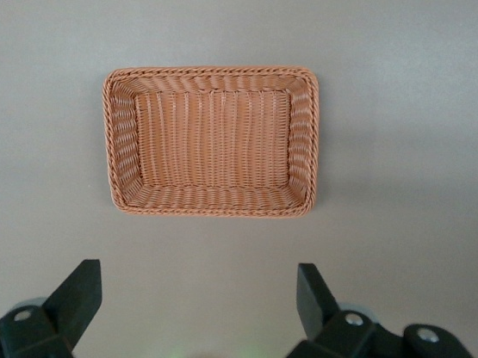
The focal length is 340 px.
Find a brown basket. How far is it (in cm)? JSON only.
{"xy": [207, 140], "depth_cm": 59.9}
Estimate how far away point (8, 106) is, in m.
0.61
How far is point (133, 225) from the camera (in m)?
0.64
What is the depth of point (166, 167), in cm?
61.3
